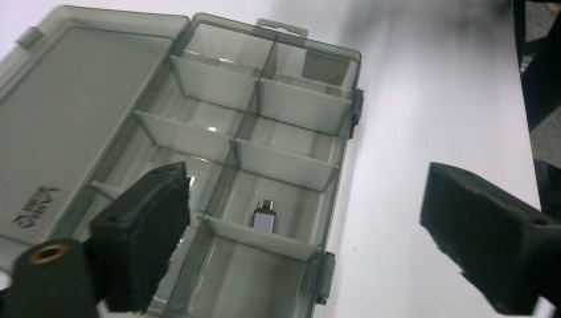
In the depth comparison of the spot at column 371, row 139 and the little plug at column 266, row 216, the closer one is the little plug at column 266, row 216.
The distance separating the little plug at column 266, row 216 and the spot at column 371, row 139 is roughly 10.5cm.
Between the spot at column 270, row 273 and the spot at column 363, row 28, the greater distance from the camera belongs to the spot at column 363, row 28.
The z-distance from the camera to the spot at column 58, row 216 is 16.6cm.
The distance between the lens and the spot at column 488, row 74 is 26.7cm.
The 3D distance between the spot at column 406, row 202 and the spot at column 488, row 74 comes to 16.3cm.
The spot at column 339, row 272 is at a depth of 18.2cm.
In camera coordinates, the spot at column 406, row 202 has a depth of 20.6cm.
